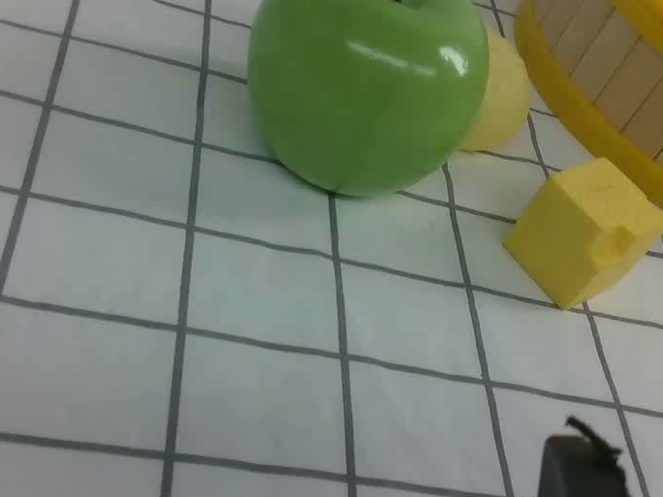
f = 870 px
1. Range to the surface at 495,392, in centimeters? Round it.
Its depth is about 26 cm.
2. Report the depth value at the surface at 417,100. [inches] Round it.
Looks like 10 in.
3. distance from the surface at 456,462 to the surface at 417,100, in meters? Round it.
It's about 0.11 m.
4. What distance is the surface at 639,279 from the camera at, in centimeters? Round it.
That's 33 cm.
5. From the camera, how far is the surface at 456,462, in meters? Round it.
Close to 0.24 m.
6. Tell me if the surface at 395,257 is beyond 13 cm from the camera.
Yep.
